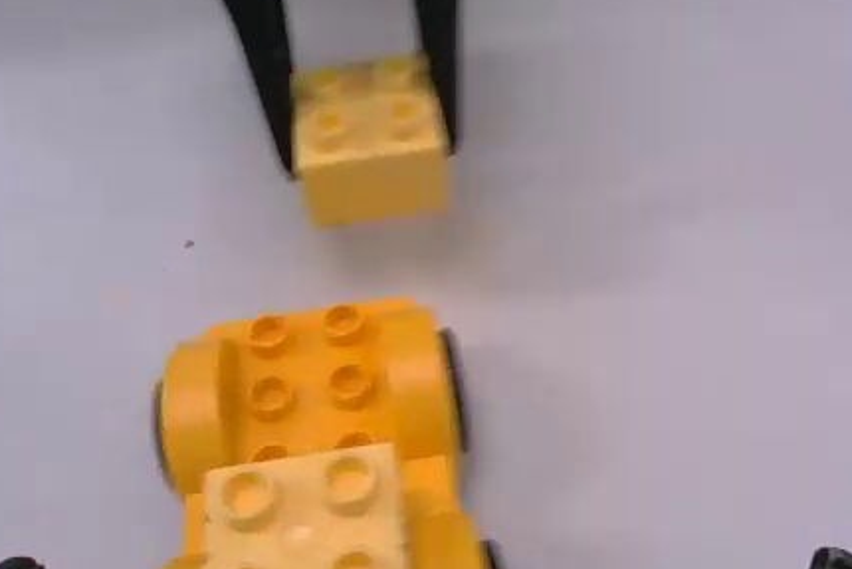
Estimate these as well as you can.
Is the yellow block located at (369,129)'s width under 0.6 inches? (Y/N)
N
